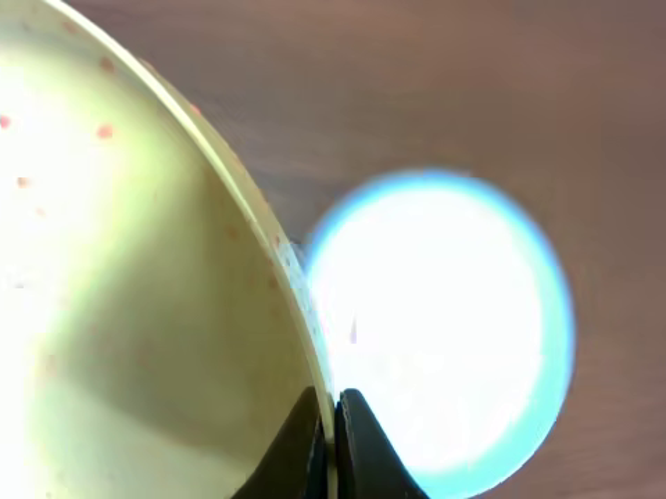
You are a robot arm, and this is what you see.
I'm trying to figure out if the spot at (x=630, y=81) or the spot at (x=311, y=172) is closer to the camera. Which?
The spot at (x=311, y=172).
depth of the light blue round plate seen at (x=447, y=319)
About 294 mm.
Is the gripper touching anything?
Yes, its black fingertips are at the rim of a plate.
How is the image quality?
Blurry background, with overexposed bright areas
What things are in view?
Two round plates, black gripper fingers, a brown surface
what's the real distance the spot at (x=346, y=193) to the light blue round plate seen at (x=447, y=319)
About 106 mm.
